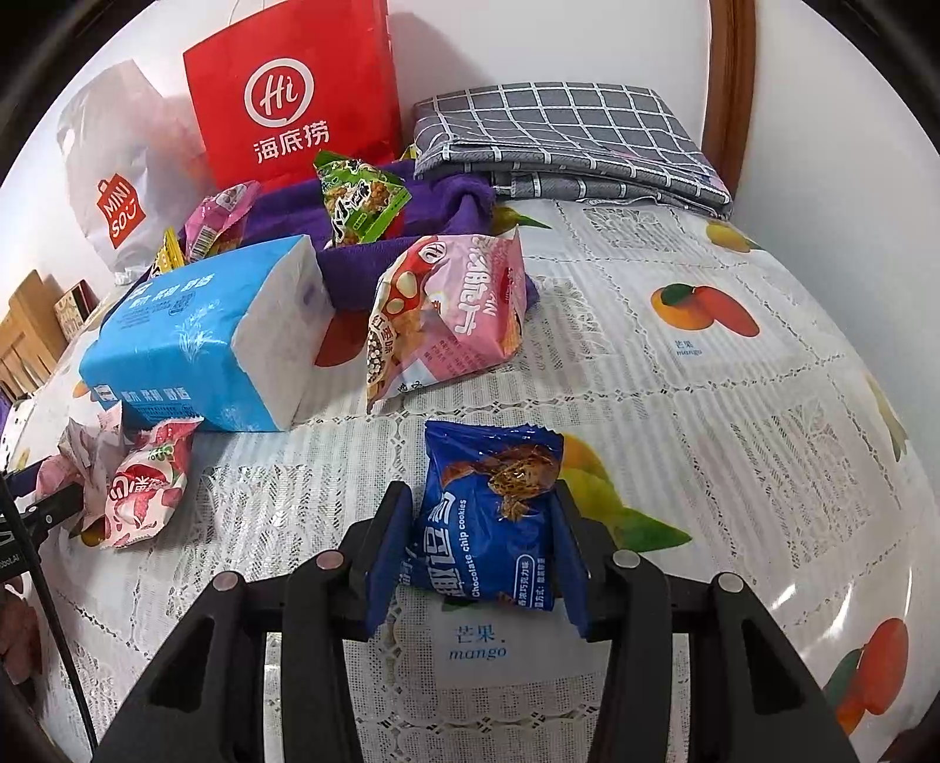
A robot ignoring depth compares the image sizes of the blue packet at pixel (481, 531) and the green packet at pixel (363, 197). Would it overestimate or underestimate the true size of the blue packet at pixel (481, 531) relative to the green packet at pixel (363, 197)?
overestimate

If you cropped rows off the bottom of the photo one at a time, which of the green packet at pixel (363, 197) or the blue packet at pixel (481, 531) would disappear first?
the blue packet

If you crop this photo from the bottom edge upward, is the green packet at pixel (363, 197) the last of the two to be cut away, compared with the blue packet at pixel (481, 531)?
yes

